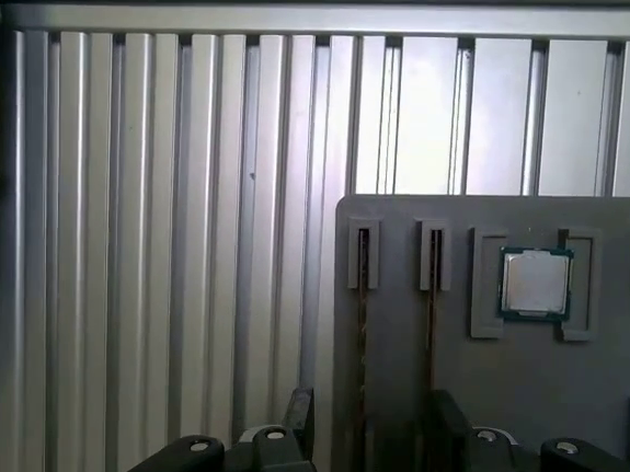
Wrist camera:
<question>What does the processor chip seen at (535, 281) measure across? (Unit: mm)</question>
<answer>~35 mm</answer>
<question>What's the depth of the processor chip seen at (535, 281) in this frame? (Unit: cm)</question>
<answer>~22.0 cm</answer>
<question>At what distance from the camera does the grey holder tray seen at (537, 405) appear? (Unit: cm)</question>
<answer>~23.5 cm</answer>
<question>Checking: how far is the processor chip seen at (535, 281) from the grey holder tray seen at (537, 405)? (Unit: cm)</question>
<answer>~7.0 cm</answer>
